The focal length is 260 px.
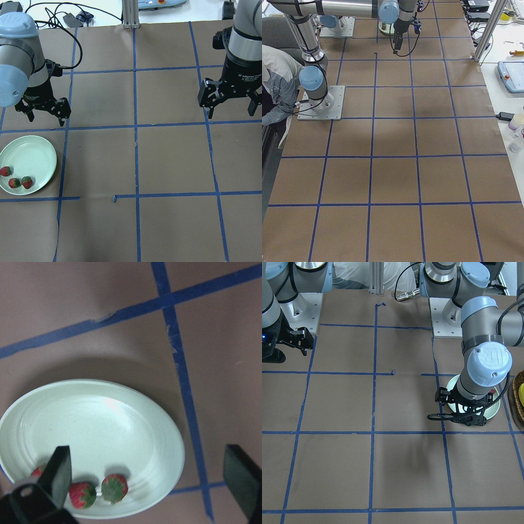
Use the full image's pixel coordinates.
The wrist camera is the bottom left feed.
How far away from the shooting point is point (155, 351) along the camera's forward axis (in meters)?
0.23

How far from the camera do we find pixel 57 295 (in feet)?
0.66

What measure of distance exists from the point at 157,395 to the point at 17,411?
13.2 cm

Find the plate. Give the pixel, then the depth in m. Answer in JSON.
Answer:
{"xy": [113, 420], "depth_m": 0.259}

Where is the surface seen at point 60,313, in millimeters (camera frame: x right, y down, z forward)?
(-58, -65, 209)

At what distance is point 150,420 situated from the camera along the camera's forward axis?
252mm

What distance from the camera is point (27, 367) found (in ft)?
0.77

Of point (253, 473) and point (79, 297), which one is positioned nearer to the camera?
point (253, 473)

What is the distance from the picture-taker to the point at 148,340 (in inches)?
8.70

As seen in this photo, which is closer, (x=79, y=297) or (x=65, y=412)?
(x=79, y=297)

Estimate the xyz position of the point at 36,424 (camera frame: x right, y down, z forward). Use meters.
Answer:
(-0.096, 0.032, 0.261)

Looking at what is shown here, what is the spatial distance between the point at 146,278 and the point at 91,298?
4.6cm

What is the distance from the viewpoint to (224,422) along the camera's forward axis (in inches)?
10.61

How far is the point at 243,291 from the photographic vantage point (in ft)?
0.65

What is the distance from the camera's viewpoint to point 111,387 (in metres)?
0.22

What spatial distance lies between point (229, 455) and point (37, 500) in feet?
0.32

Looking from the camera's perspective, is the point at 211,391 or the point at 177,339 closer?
the point at 177,339

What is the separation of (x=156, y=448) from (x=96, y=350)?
124mm
